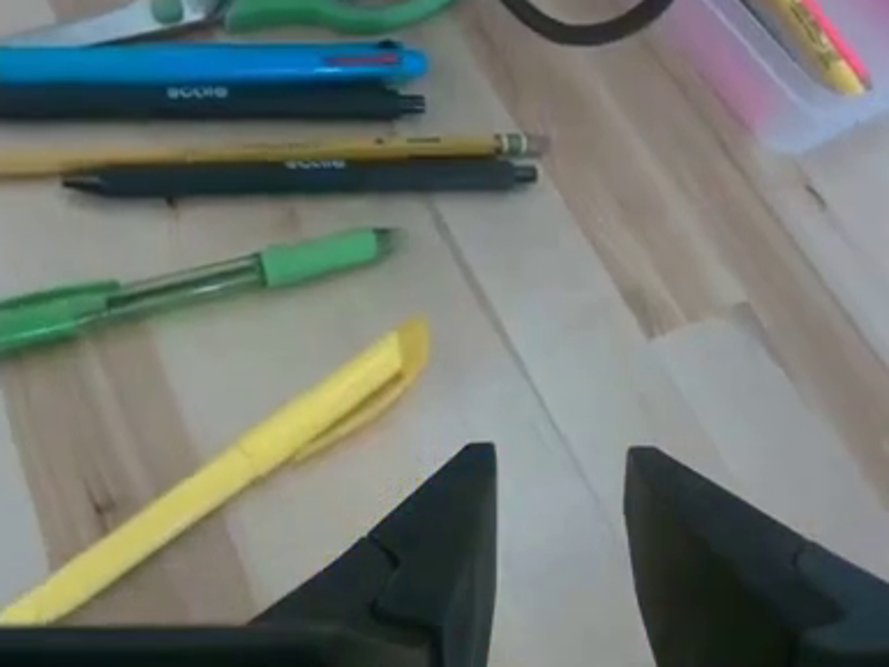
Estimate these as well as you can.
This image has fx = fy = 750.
Prompt: If this photo were mirrored top-to-bottom, would the blue pen at column 178, row 63 appear on the left or right of the black pen at column 435, row 174?
Response: left

Prompt: Once the photo is flipped left to right, which side of the frame holds the blue pen at column 178, row 63, left or right?
Response: right

Prompt: Imagine a barrier running down the left edge of the frame. Which would be nearer to it sideways, the green pen at column 45, row 317 or the black pen at column 435, row 174?
Response: the green pen

Prompt: Is the green pen at column 45, row 317's pixel x-coordinate less than half the image width?
Response: yes

